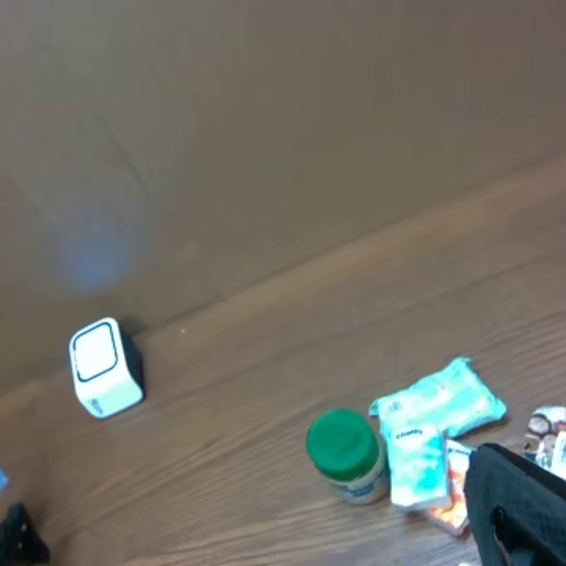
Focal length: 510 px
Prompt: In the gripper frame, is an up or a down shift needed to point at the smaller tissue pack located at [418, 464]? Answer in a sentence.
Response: Move down.

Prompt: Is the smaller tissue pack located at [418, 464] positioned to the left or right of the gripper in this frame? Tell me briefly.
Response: My answer: right.

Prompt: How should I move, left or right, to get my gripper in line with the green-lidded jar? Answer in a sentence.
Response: I'd say right.

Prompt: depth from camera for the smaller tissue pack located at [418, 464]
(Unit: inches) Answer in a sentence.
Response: The depth is 18.5 in.

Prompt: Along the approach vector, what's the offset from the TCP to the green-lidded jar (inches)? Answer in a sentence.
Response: The green-lidded jar is 11.9 in ahead.

